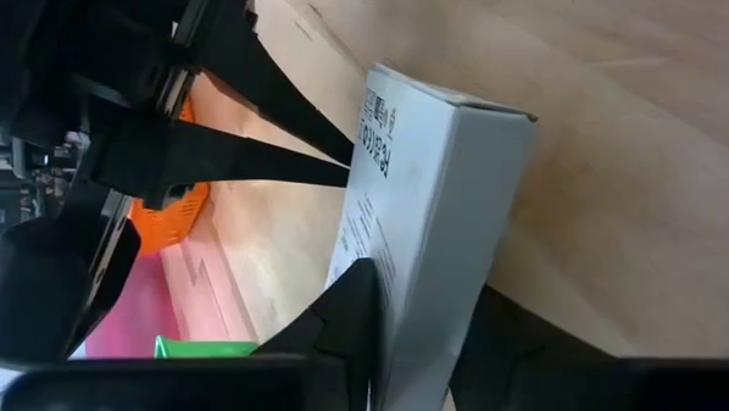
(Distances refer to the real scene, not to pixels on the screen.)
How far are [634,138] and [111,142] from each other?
0.13 meters

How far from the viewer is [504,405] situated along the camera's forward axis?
0.194ft

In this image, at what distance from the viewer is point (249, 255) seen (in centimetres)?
23.4

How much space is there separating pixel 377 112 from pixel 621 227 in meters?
0.06

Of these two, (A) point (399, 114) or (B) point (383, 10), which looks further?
(B) point (383, 10)

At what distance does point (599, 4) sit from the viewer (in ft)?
0.27

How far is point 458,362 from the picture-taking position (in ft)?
0.25

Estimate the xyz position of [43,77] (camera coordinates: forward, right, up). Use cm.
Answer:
(10.2, -8.3, 3.3)

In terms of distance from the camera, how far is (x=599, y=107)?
8.3 centimetres

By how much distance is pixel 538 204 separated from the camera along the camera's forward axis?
0.10m

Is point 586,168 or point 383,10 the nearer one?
point 586,168

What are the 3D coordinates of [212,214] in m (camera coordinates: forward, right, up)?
(0.286, -0.110, -0.006)

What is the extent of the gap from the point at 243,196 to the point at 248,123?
0.04 m

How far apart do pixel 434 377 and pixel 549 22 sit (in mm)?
83

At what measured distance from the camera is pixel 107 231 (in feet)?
0.41

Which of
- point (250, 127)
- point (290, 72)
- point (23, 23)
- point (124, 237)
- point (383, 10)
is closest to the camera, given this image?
point (23, 23)

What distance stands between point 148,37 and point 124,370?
0.333 ft

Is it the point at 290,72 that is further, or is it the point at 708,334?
the point at 290,72

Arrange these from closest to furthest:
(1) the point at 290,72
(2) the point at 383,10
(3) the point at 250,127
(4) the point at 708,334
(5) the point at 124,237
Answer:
(4) the point at 708,334 → (2) the point at 383,10 → (5) the point at 124,237 → (1) the point at 290,72 → (3) the point at 250,127

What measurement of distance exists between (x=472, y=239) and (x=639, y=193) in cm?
4.0

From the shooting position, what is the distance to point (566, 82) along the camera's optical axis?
88mm

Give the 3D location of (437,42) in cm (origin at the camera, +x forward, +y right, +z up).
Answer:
(11.6, 2.1, 4.8)

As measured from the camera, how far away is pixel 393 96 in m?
0.09
